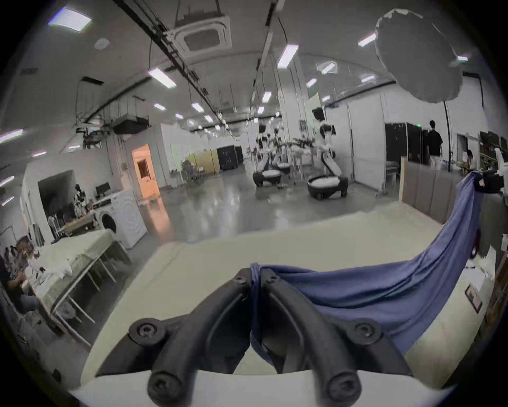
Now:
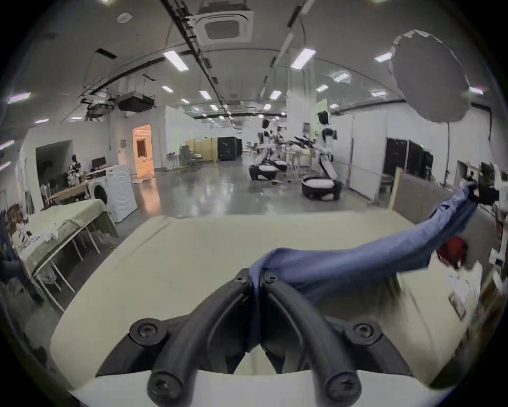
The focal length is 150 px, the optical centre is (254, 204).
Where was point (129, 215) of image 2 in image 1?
[140, 239]
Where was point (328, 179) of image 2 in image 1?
[333, 176]
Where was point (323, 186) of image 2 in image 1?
[329, 185]
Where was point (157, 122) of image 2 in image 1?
[155, 140]
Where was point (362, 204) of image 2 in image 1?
[370, 197]
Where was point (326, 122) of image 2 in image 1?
[322, 118]
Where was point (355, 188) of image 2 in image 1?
[361, 181]
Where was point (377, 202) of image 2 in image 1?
[385, 192]
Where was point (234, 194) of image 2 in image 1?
[242, 204]
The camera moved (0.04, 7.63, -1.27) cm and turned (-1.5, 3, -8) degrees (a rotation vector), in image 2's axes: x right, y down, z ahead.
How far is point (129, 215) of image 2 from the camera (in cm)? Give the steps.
In image 1: (140, 239)
Lens distortion: too large to triangulate
Depth ≈ 197.1 cm
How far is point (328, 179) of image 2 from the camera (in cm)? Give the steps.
In image 1: (333, 176)
Lens distortion: too large to triangulate
Depth ≈ 238.9 cm
